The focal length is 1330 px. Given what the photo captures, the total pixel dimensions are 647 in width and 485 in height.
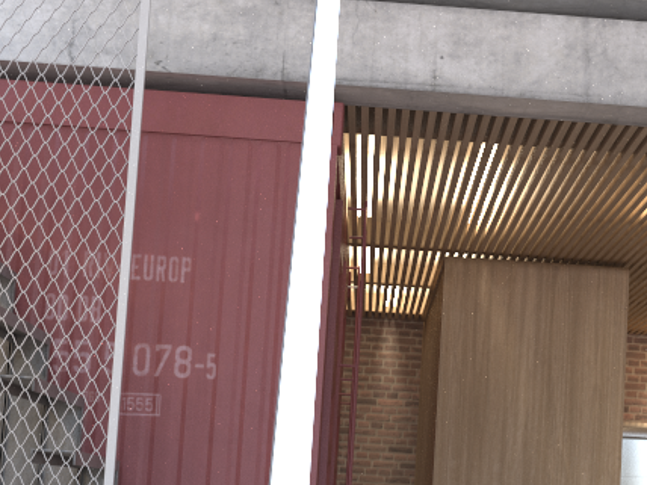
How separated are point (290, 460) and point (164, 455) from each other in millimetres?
4032

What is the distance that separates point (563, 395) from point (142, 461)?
4664mm

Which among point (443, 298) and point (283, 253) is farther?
point (443, 298)

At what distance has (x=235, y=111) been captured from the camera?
685cm

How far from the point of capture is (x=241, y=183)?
6.79 meters

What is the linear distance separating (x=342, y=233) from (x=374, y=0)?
1498mm

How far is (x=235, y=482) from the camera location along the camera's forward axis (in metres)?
6.50

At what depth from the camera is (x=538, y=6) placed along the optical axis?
7.02 meters

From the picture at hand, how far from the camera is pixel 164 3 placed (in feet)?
22.5

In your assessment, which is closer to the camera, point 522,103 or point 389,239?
point 522,103

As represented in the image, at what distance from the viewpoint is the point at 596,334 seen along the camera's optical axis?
34.0 feet

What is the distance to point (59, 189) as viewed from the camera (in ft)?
22.3

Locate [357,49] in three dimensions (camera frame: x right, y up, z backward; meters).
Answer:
(0.18, 0.96, -6.79)

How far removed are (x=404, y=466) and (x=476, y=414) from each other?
4014mm

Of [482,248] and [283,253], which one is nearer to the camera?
[283,253]

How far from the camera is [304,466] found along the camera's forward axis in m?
2.61

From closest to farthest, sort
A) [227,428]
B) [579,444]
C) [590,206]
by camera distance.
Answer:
[227,428] < [590,206] < [579,444]

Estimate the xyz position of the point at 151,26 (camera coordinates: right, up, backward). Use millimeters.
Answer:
(-836, 1054, -6842)

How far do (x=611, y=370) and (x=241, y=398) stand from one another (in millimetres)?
4604

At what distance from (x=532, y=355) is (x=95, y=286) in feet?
15.2

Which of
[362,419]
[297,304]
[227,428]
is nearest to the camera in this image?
[297,304]

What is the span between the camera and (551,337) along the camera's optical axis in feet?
34.1

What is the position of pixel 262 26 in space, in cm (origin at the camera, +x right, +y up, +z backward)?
(-29, 106, -683)
